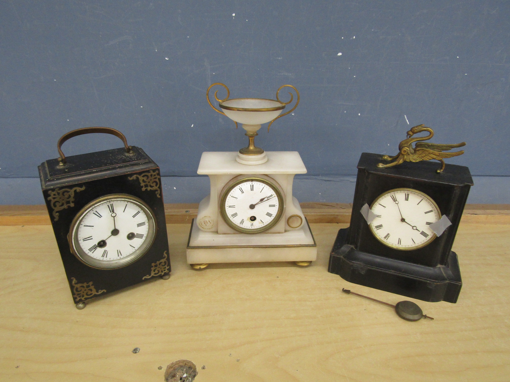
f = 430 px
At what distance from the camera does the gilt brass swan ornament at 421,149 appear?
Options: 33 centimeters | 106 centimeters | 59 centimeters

59 centimeters

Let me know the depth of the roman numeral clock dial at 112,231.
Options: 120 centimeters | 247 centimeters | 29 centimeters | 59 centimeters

59 centimeters

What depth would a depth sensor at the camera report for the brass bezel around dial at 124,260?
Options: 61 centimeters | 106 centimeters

61 centimeters

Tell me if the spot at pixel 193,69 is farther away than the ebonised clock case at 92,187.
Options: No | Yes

Yes

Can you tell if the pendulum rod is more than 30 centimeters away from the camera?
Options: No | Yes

Yes

